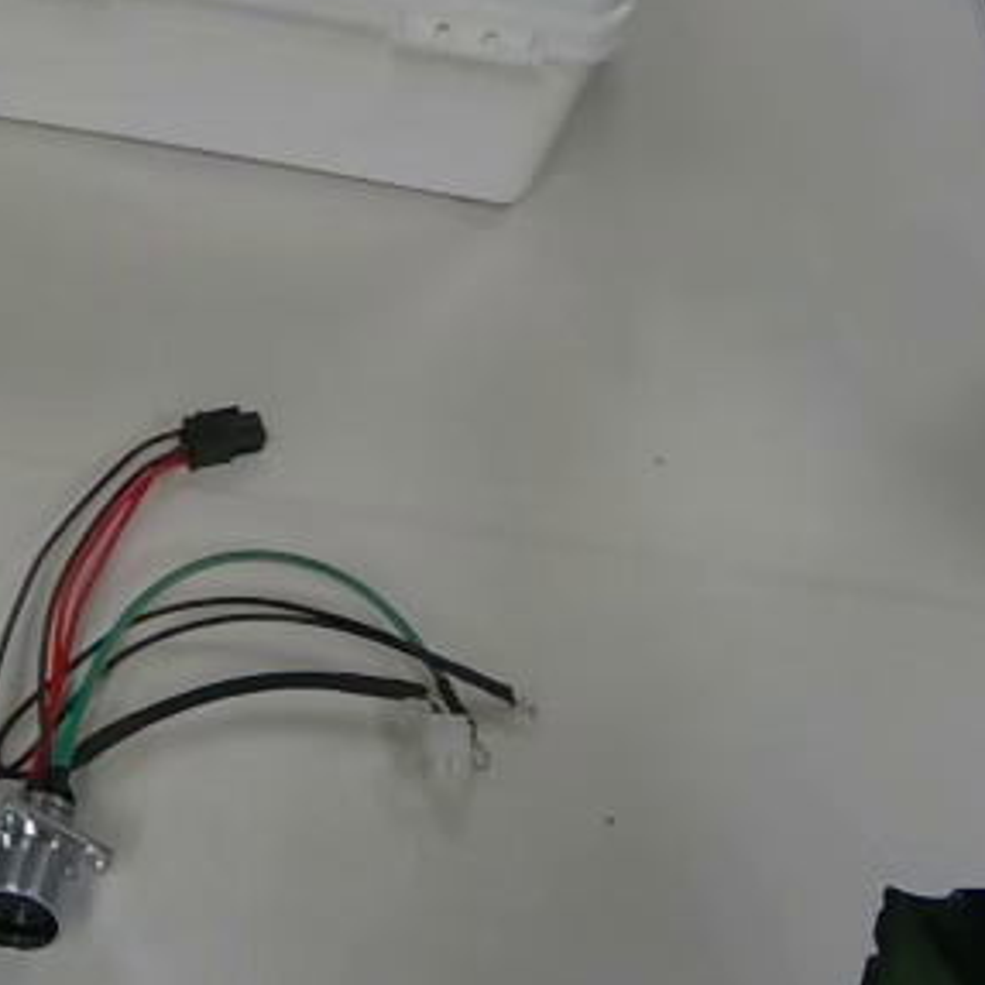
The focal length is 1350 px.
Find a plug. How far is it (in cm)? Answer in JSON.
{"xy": [221, 437], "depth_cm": 42.4}
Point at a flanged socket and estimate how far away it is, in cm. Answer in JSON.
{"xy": [18, 866], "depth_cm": 32.7}
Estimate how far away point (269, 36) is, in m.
0.435
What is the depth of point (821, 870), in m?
0.387
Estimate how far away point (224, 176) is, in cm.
50.0
